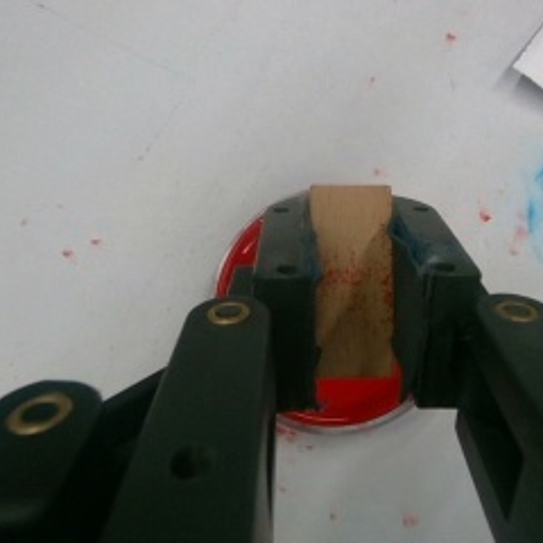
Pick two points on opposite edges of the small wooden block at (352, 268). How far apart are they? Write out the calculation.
Physical size ≈ 4.1 cm
Endpoints: (350, 185), (355, 377)
Size in pixels = √((355 - 350)² + (377 - 185)²) = 192 px
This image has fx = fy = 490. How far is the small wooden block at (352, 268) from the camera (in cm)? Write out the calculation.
Depth = focal length · physical size / size in pixels = 490 · 4.1 / 192 = 10.5 cm
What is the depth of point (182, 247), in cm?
18.2
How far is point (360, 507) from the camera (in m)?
0.157
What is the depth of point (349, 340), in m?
0.103
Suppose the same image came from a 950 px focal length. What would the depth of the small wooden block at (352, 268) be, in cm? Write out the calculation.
Depth = focal length · physical size / size in pixels = 950 · 4.1 / 192 = 20.3 cm
